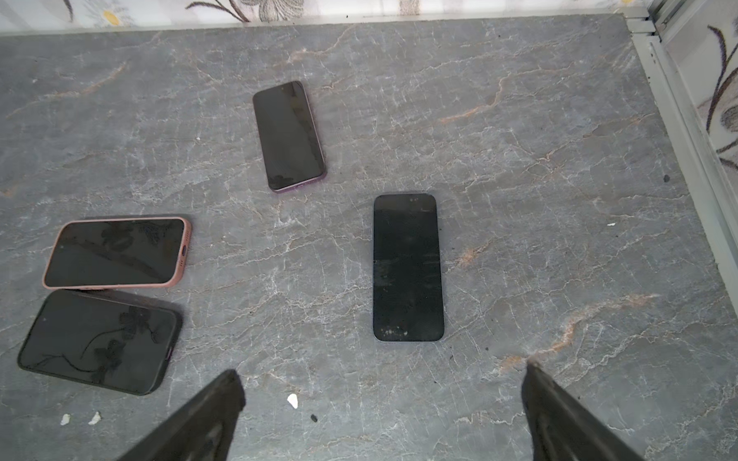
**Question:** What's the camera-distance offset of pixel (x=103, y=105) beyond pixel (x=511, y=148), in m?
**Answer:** Subtracting the depth of pixel (x=511, y=148) from that of pixel (x=103, y=105) gives 0.081 m.

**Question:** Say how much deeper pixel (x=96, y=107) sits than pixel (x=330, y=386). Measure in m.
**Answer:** From the camera, pixel (x=96, y=107) is more distant than pixel (x=330, y=386) by 0.145 m.

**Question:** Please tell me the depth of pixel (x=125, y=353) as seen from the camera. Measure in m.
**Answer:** Pixel (x=125, y=353) is at a depth of 0.288 m.

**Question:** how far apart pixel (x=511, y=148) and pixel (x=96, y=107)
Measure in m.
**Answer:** The 3D distance between pixel (x=511, y=148) and pixel (x=96, y=107) comes to 0.567 m.

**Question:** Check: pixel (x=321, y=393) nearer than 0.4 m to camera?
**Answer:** Yes.

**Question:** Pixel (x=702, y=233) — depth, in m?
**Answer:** The image puts pixel (x=702, y=233) at a depth of 0.279 m.

